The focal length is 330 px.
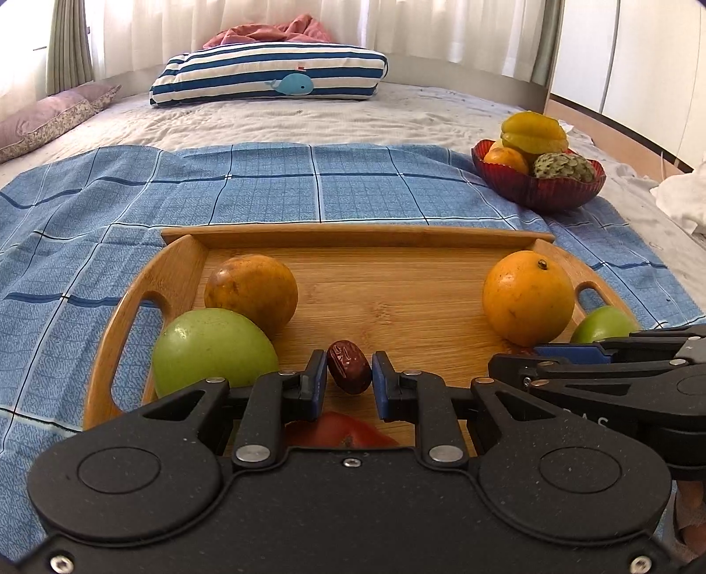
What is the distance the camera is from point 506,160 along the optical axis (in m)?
0.403

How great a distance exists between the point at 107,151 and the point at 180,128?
248mm

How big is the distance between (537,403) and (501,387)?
0.051 feet

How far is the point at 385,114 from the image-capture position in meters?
0.729

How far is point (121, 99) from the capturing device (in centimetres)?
106.9

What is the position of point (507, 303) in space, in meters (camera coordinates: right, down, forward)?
(0.096, 0.016, 0.188)

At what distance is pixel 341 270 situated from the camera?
0.822 feet

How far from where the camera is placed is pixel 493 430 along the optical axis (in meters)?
0.071

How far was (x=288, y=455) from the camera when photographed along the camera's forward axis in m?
0.060

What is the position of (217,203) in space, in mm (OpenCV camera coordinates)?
(-142, -79, 319)

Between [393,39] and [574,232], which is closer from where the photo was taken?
[574,232]

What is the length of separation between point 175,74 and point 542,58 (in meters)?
1.645

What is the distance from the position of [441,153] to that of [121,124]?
0.852m

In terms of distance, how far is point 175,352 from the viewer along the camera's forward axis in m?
0.118

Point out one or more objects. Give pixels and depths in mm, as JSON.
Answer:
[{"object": "tray", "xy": [353, 241], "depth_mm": 272}, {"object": "red bowl", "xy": [540, 188], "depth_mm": 369}, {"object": "wrinkled dark red date", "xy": [348, 367], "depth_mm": 151}]

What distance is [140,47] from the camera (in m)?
0.969

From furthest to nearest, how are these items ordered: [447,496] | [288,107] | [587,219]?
[288,107], [587,219], [447,496]

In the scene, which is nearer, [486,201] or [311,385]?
[311,385]
